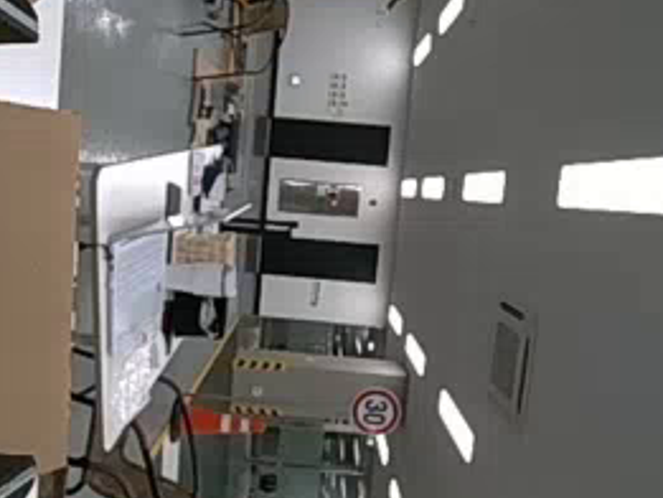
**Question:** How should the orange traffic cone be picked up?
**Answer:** Grip it near its narrow top and lift it straight up.

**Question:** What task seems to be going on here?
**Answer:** No clear task; just a view of a workspace.

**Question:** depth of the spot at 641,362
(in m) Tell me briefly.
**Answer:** Depth: 2.69 m.

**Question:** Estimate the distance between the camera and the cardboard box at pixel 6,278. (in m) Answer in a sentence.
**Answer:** I'd say 0.29 m.

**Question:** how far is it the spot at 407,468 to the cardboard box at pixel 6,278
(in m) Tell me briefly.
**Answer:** Somewhere around 8.22 m.

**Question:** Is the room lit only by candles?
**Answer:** No, by ceiling lights.

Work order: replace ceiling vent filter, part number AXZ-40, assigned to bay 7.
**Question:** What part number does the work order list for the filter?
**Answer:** The part number listed is AXZ-40.

